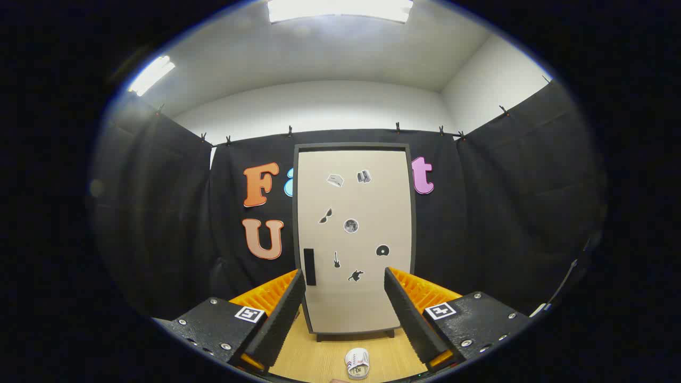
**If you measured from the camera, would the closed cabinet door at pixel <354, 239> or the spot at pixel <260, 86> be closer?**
The closed cabinet door at pixel <354, 239>

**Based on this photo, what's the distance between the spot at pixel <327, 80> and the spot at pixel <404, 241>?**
2264 mm

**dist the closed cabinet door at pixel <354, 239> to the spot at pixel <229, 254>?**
966 mm

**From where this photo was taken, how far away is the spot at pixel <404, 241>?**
496 mm

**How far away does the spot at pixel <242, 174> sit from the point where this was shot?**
1039 mm

